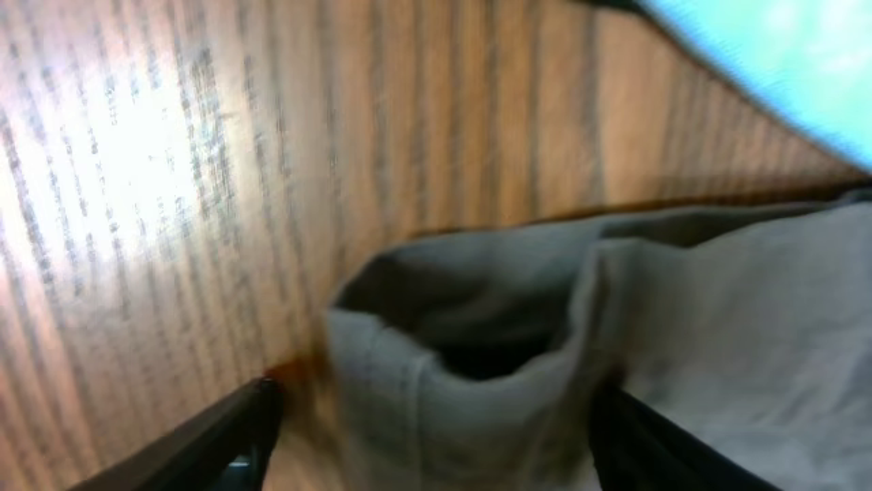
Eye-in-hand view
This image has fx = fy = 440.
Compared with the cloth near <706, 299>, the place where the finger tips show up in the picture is lower.
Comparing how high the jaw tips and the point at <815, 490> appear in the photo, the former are higher.
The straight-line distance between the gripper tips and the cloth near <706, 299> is 58mm.
